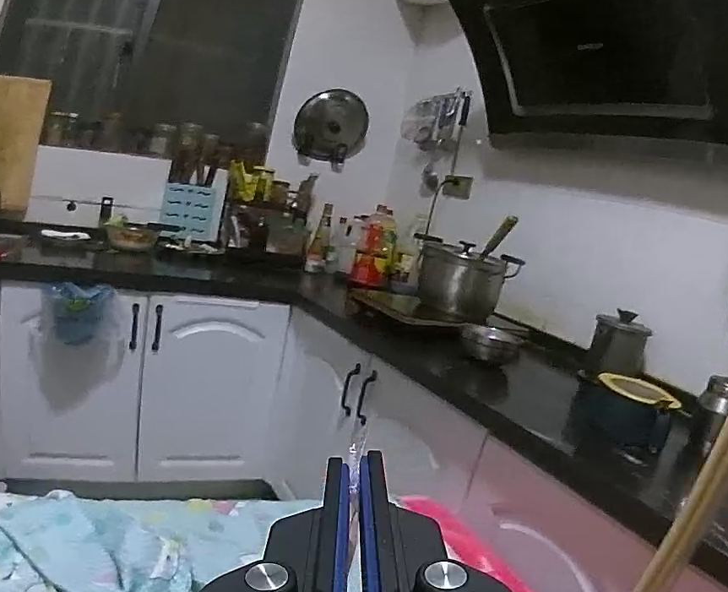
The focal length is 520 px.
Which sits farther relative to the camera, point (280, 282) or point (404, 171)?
point (404, 171)

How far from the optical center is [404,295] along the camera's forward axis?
58.25 inches

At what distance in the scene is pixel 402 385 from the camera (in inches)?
39.50

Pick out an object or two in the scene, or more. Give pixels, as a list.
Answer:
- clear wrapper [355,481]

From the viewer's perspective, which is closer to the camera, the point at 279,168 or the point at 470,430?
the point at 470,430

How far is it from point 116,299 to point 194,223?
61.0 centimetres

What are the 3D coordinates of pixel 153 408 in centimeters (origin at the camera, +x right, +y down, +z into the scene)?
(-58.5, 30.3, 133.8)

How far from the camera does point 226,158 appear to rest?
1.833 meters

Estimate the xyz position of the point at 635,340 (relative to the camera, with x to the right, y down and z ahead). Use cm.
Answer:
(59.5, 8.5, 102.8)

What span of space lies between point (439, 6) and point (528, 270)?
1265 millimetres

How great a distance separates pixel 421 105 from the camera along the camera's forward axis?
77.71 inches

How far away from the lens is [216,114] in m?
1.834

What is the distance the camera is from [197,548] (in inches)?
19.03

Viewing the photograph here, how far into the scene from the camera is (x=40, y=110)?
4.726ft

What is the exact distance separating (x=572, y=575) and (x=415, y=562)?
674 mm

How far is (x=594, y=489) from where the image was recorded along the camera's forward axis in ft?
1.913

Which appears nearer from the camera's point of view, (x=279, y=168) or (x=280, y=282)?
(x=280, y=282)

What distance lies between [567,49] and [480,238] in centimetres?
69.3
